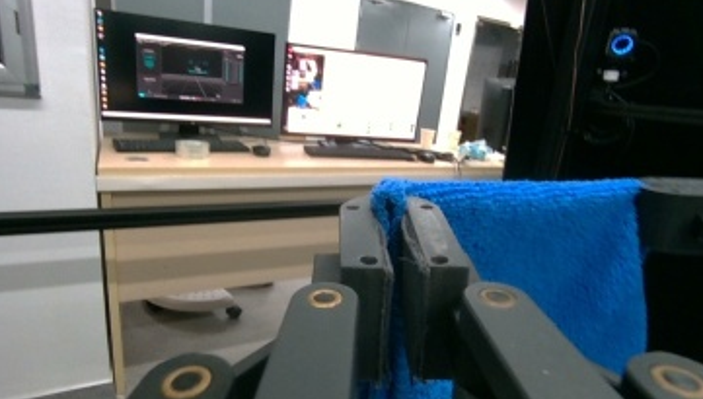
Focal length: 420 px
- camera to pixel column 353, row 183 distance pls
A) 1448 millimeters B) 2355 millimeters
- A)
- What's the 3D distance pixel column 353, row 277 to pixel column 668, row 16?
A) 3077 millimeters B) 1547 millimeters C) 778 millimeters D) 6121 millimeters
- B)
- Compare the depth of pixel column 242, row 65 and pixel column 353, row 277. Which is farther?
A) pixel column 242, row 65 B) pixel column 353, row 277
- A)
- pixel column 528, row 283 or pixel column 694, row 123 nearer to camera
A) pixel column 694, row 123 B) pixel column 528, row 283
- B)
- How far is pixel column 6, row 370 from where the picture was taken?
A) 1083 millimeters B) 494 millimeters
- A)
- Can you measure pixel column 353, row 183 to pixel column 6, row 370?
A) 1111 millimeters B) 550 millimeters
- A)
- Depth estimate for pixel column 668, row 16, please.
A) 1220 millimeters B) 368 millimeters C) 670 millimeters
- A)
